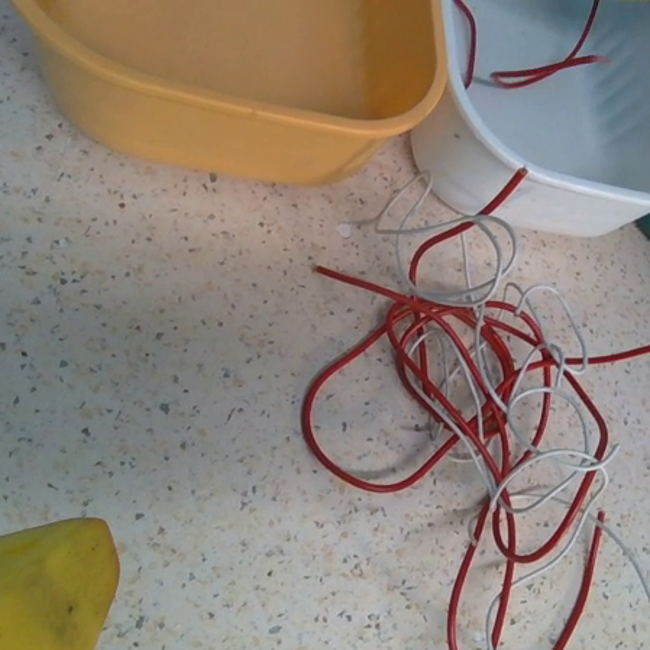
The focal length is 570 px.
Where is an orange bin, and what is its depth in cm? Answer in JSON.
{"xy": [271, 90], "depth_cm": 27.1}
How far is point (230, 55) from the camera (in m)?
0.27
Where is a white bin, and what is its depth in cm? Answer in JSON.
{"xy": [611, 138], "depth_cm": 35.2}
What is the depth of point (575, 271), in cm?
32.9
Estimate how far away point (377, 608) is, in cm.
22.6
